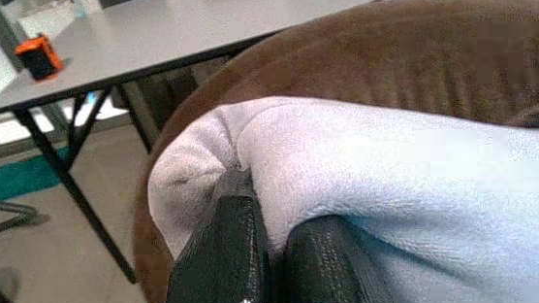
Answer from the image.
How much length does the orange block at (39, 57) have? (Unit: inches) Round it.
About 4 inches
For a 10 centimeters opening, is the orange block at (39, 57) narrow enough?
Yes
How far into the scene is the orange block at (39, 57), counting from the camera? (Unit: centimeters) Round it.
About 86 centimeters
